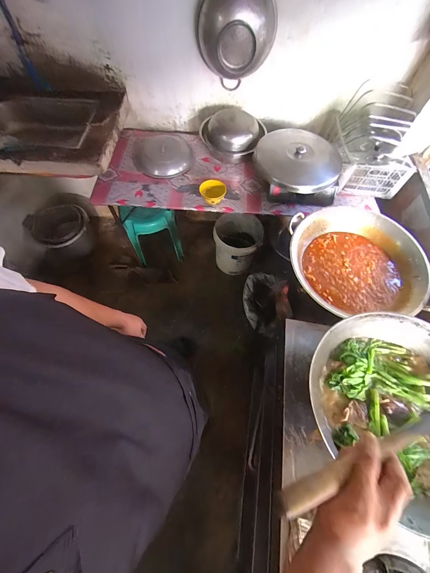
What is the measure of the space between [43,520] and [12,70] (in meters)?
1.57

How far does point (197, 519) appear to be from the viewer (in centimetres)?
113.8

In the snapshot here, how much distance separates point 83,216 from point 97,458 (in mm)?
1717

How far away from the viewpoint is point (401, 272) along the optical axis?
82.7 cm

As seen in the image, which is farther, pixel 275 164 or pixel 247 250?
pixel 247 250

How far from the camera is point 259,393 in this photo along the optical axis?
4.179 feet

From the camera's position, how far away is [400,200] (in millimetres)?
1134

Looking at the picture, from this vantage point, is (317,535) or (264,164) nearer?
(317,535)

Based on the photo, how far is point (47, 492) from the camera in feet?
0.55

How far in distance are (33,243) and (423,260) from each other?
2004 mm

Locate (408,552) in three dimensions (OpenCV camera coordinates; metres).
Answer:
(0.423, 0.580, 0.509)

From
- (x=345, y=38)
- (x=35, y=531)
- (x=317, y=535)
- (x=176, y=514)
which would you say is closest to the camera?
(x=35, y=531)

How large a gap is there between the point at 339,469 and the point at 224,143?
120.2cm

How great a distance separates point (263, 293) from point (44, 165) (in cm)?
126.2

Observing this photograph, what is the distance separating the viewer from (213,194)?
1083 millimetres

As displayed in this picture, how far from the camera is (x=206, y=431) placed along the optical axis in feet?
4.17

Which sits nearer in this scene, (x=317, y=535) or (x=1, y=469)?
(x=1, y=469)

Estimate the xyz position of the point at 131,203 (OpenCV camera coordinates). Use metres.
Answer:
(-0.367, -0.368, 1.030)

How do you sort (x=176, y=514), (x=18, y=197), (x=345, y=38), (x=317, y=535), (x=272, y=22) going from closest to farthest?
(x=317, y=535), (x=272, y=22), (x=345, y=38), (x=176, y=514), (x=18, y=197)

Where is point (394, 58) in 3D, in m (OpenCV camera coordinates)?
(0.784, -0.992, 1.016)

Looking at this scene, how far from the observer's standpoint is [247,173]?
1116mm

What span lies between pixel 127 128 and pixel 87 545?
154.9 cm

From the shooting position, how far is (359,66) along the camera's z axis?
3.555ft
